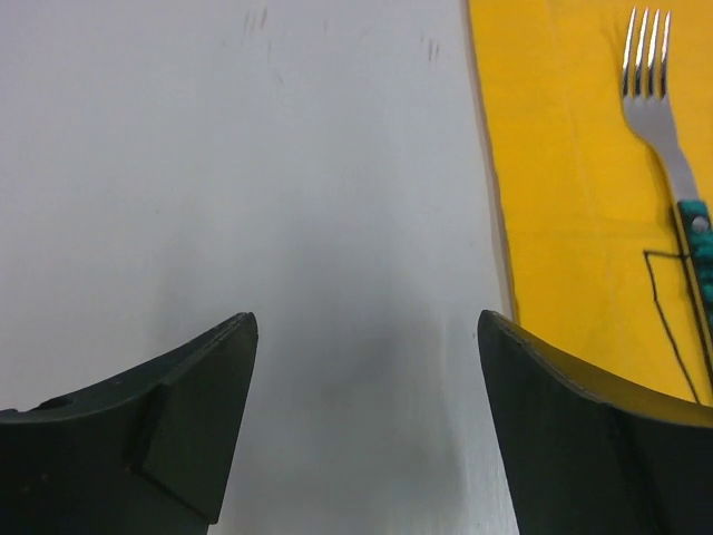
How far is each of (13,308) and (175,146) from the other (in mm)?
93

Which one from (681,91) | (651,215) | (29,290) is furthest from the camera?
(681,91)

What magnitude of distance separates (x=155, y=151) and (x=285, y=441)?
0.458ft

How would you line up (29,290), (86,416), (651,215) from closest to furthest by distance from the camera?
(86,416) < (29,290) < (651,215)

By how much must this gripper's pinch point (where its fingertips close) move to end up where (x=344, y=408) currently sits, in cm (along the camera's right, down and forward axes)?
(-0.7, 3.3, 1.3)

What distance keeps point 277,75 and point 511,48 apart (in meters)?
0.12

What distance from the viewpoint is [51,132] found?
7.79 inches

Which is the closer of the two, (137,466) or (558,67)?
(137,466)

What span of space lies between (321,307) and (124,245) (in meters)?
0.09

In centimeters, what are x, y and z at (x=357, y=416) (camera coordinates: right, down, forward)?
(-0.2, 5.5, 16.2)

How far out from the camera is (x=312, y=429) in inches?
6.28

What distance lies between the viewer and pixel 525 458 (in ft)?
0.34

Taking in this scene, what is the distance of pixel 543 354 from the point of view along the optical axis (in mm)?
103

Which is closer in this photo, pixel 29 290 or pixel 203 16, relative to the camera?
pixel 29 290

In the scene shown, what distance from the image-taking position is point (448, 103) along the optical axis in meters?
0.21

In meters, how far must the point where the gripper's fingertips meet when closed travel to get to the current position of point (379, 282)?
0.03

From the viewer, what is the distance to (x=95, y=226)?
183 millimetres

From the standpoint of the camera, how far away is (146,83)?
0.21 m

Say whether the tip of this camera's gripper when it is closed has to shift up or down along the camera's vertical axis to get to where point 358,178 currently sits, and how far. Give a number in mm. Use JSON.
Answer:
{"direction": "up", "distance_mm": 59}

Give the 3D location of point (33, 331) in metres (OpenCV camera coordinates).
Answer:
(-0.128, 0.025, 0.168)

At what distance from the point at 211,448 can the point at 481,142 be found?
0.17 m

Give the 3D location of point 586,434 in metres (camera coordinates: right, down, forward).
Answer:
(0.039, 0.029, 0.075)

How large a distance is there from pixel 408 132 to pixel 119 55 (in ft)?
0.49

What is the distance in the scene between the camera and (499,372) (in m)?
0.12

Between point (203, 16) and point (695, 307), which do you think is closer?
point (695, 307)

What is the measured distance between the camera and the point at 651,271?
184 mm

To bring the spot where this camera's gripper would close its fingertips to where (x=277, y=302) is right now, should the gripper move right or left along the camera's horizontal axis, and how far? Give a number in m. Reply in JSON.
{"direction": "left", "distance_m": 0.035}
